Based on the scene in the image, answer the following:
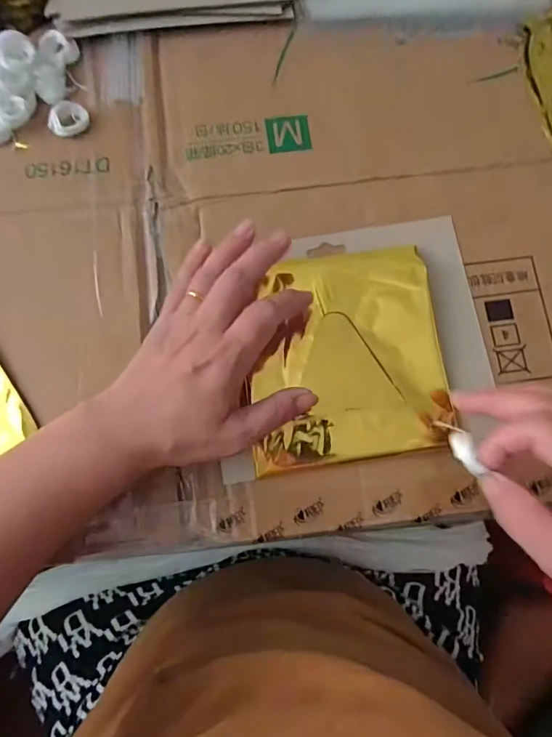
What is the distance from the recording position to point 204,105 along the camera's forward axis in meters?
0.370

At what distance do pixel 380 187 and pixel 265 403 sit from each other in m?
0.201

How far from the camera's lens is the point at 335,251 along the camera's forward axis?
334mm

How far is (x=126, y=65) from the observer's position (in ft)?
1.253

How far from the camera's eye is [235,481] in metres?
0.303

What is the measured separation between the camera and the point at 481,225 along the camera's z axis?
343 millimetres

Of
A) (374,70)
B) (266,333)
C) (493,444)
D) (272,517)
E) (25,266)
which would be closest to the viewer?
(493,444)

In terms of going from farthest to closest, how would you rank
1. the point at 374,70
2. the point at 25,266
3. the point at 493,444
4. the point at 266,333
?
the point at 374,70
the point at 25,266
the point at 266,333
the point at 493,444

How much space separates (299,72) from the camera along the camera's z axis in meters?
0.375

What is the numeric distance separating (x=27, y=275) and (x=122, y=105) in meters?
0.161

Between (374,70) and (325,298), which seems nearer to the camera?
(325,298)

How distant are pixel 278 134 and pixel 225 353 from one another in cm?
20.7

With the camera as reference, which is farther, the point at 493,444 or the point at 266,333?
the point at 266,333

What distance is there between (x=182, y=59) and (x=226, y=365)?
0.288 meters

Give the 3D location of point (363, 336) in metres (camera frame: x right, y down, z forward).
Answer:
(0.060, -0.022, 0.312)

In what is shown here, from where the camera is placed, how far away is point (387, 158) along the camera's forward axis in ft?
1.180

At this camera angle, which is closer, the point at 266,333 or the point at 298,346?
the point at 266,333

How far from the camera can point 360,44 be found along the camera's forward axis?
38.2 cm

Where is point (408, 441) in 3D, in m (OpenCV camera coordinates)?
(0.088, 0.048, 0.304)

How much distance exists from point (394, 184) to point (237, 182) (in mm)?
121

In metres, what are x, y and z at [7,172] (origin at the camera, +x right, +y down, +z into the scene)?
(-0.210, -0.153, 0.358)

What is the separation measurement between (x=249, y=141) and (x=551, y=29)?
0.274 metres

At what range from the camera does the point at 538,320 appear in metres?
0.325
